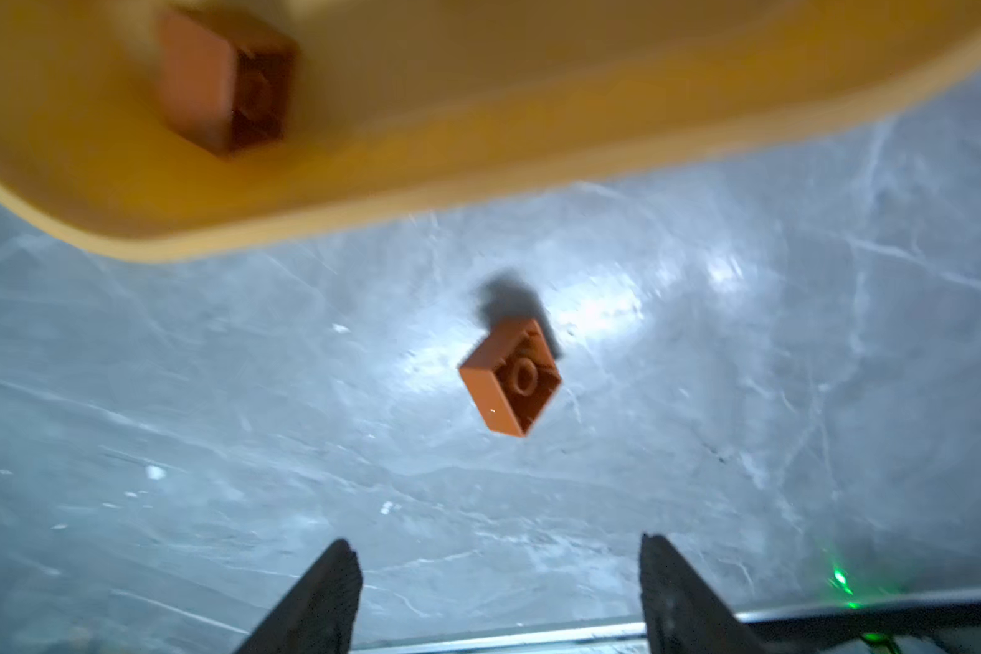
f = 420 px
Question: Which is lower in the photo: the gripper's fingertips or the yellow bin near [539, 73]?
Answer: The gripper's fingertips.

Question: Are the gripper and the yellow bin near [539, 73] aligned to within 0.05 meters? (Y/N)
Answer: N.

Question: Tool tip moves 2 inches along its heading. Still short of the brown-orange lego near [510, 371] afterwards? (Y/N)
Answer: Y.

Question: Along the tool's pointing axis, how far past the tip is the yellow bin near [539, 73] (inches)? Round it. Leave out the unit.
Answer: 3

